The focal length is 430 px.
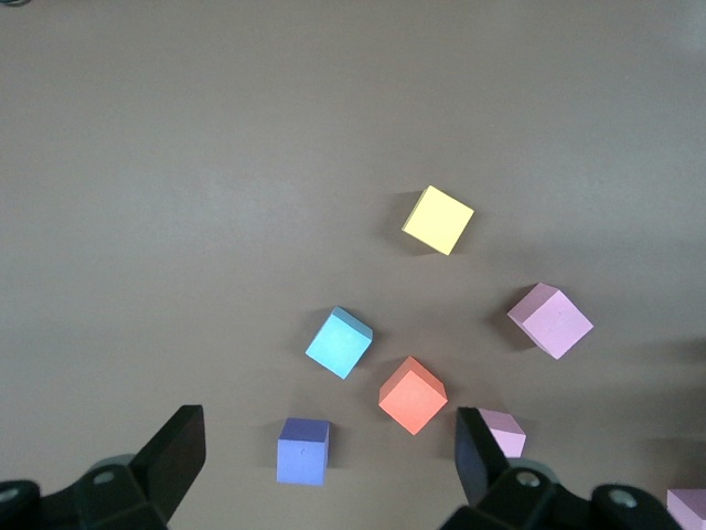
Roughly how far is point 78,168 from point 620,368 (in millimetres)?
782

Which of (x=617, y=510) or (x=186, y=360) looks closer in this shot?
(x=617, y=510)

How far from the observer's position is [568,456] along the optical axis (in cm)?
59.0

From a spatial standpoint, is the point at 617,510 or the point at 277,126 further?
the point at 277,126

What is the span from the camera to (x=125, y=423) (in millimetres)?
613

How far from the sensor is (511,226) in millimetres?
560

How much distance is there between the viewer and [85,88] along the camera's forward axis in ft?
1.847

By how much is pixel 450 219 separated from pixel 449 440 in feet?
1.024

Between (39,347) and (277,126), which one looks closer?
(277,126)

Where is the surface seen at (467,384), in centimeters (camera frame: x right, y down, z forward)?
(15.2, 15.8, 58.5)

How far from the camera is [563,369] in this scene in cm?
57.7

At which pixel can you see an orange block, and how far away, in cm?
(413, 394), 52.7 cm

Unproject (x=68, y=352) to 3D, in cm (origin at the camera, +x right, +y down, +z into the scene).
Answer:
(-41.0, 11.8, 60.4)

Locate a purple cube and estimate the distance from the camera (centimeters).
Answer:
(302, 451), 54.4 centimeters

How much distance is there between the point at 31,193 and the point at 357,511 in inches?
25.13

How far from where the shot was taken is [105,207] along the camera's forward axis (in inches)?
22.81

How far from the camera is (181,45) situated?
0.552 m

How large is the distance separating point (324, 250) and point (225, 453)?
0.327 m

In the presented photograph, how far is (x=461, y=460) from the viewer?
0.457ft
